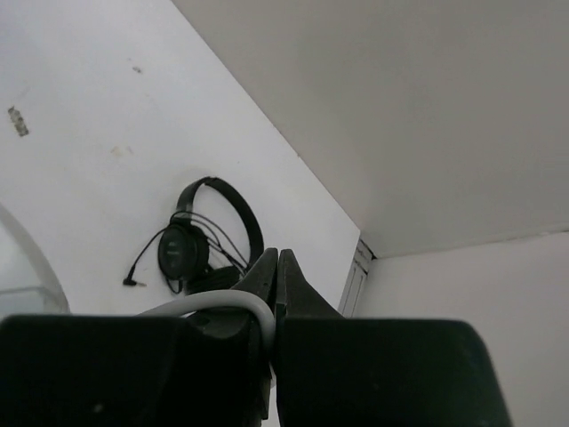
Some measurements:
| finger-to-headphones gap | 286 mm |
